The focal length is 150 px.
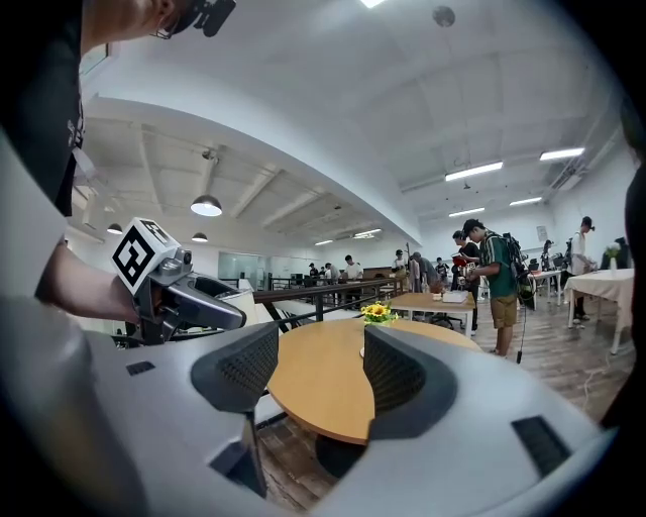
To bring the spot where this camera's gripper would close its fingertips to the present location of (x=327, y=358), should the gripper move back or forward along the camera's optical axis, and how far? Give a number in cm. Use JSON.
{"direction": "forward", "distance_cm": 44.6}

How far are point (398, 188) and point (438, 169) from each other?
1.180m

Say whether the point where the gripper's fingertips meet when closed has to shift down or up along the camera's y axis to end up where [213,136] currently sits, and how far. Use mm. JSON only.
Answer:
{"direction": "up", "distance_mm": 984}

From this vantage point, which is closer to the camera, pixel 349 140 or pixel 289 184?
pixel 349 140

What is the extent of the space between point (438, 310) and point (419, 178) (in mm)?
3742

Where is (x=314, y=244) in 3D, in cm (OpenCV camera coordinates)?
(-32.8, -46.7, 665.1)

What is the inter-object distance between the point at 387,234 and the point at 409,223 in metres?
2.150

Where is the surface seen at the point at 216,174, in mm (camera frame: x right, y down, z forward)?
(-2768, -2140, 3280)

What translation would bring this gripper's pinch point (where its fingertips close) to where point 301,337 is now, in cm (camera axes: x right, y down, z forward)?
(-10.6, 39.9, 67.2)

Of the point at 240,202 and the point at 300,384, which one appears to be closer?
the point at 300,384

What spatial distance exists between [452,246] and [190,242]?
9933 mm

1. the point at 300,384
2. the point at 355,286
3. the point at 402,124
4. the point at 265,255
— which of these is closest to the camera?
the point at 300,384

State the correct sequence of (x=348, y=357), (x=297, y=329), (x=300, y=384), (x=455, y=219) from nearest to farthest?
(x=300, y=384) → (x=348, y=357) → (x=297, y=329) → (x=455, y=219)

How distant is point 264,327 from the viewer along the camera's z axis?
88 millimetres

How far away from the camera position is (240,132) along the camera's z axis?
901mm

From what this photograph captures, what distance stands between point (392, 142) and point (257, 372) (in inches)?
143.83

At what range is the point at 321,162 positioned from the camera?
60.79 inches

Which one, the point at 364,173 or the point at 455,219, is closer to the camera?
the point at 364,173

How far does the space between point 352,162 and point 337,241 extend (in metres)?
4.592

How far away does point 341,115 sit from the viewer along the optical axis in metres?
1.995

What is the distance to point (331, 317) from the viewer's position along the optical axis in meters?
3.632

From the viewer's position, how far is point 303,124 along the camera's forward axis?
1.422 metres

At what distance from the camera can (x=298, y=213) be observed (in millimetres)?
5626

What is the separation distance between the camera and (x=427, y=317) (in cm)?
296.3

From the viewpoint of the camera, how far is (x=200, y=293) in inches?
6.11

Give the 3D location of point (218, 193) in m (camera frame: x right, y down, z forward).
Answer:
(-3.321, -2.000, 4.181)

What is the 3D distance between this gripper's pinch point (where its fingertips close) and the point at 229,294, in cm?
16.2
